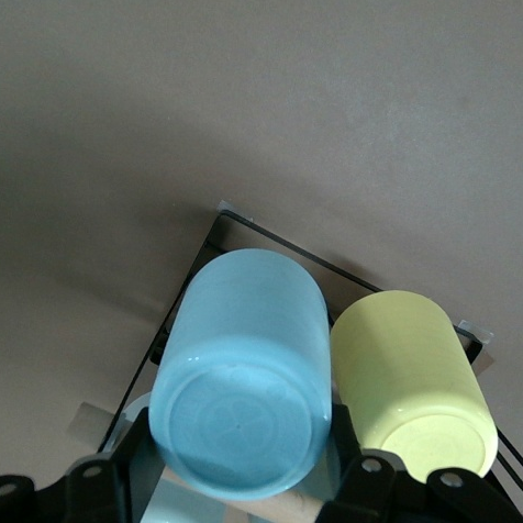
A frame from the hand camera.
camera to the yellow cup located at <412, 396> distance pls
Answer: The camera is 17.5 cm from the yellow cup located at <412, 396>.
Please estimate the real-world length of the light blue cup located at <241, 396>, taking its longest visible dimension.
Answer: It's about 9.6 cm long.
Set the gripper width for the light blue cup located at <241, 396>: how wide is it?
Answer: Something like 5.2 cm.
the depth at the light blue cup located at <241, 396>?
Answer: Close to 12.3 cm.
